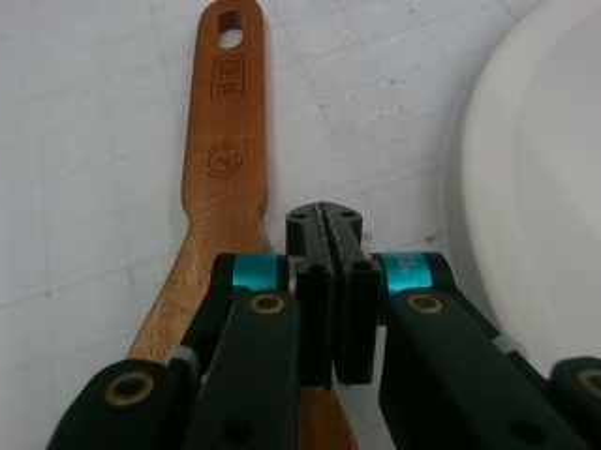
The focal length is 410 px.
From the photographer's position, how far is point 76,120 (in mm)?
139

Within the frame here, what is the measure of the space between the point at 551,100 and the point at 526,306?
6.2cm

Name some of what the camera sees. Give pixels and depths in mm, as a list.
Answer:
- paddle [222, 169]: 114 mm

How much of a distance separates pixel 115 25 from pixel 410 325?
0.166 meters

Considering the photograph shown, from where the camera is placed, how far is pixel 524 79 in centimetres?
12.2

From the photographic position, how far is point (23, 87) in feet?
0.487

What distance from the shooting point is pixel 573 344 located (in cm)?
8.8

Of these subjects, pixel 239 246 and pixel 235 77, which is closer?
pixel 239 246

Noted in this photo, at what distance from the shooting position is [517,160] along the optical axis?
109 millimetres

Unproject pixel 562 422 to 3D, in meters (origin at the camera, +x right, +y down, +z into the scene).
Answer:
(0.029, 0.022, 0.047)

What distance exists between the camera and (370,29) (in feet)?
0.496

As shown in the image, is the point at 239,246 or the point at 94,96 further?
the point at 94,96

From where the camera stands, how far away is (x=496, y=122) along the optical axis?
115 mm

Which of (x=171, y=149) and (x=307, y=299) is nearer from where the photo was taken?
(x=307, y=299)

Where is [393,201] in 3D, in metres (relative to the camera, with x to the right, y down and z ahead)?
(0.026, -0.007, 0.118)

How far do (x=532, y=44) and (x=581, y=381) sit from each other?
0.365ft

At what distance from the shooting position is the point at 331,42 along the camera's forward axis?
149mm

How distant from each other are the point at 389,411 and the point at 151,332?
53mm
